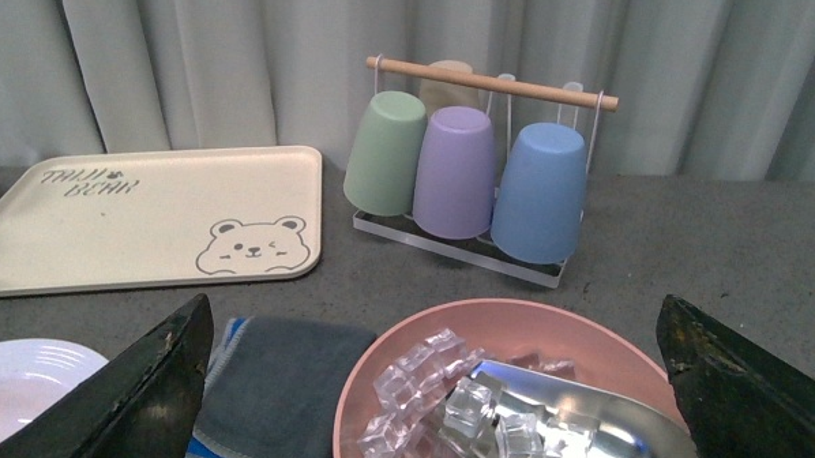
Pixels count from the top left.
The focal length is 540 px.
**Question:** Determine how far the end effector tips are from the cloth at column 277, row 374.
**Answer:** 359 mm from the fingertips.

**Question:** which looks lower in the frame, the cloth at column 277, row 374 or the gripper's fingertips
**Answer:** The cloth at column 277, row 374 is lower in the frame.

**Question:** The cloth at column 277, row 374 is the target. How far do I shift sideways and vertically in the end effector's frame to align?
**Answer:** It's 89 mm left and 271 mm down in the gripper's frame.

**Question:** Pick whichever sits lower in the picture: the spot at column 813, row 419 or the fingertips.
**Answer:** The spot at column 813, row 419 is lower in the picture.

